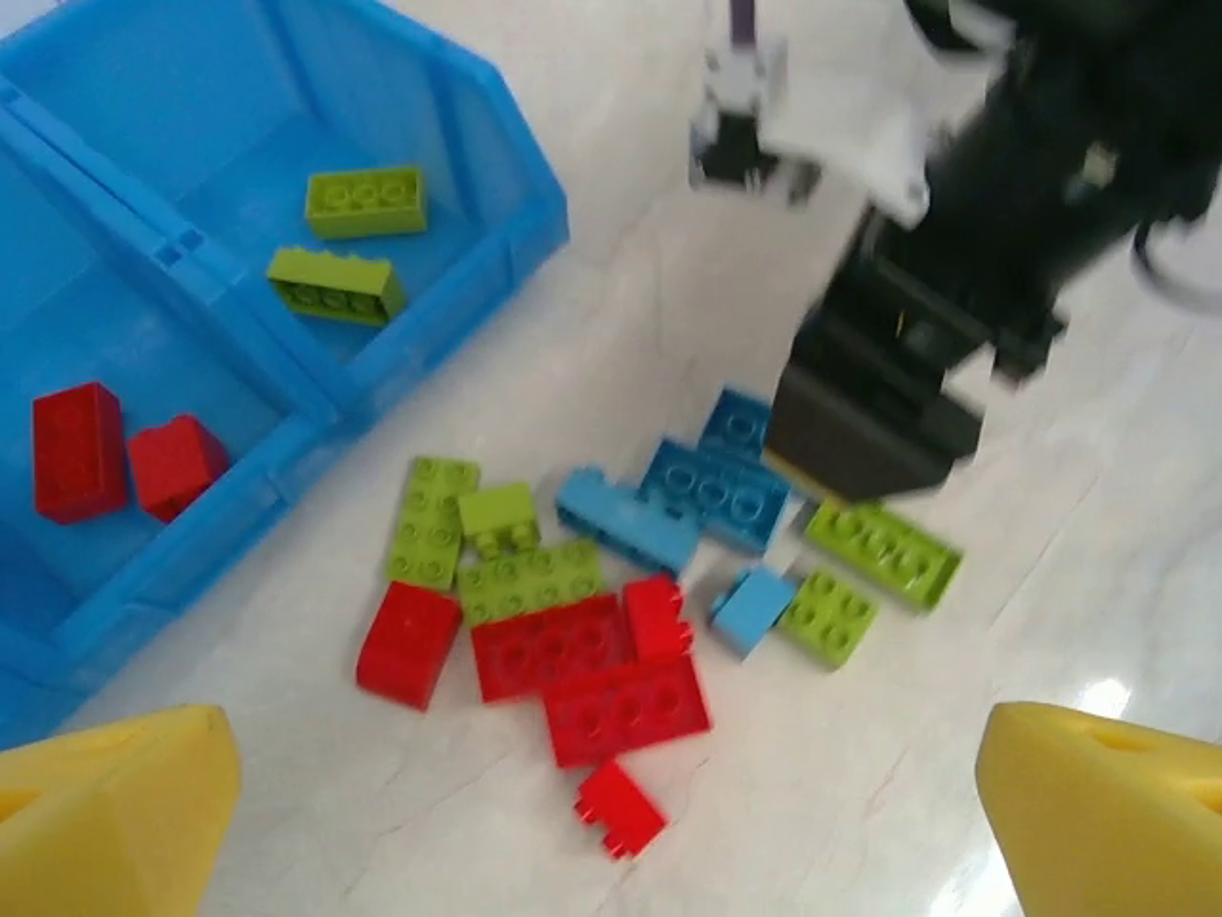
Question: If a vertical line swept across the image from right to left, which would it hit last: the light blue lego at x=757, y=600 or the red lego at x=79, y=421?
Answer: The red lego.

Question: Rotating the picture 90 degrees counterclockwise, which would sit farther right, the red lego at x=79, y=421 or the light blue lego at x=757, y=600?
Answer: The light blue lego.

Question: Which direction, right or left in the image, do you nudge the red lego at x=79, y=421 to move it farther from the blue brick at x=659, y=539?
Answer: Left.

